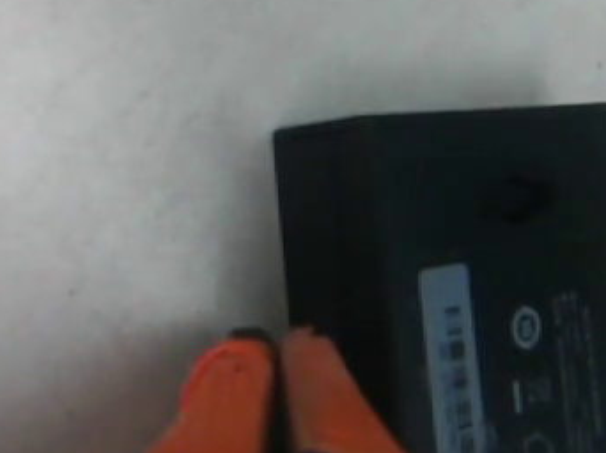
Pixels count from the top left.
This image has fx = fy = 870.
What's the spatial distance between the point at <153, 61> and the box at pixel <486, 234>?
About 0.051 m
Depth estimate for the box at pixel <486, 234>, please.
About 0.120 m
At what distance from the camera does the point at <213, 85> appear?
About 0.123 m
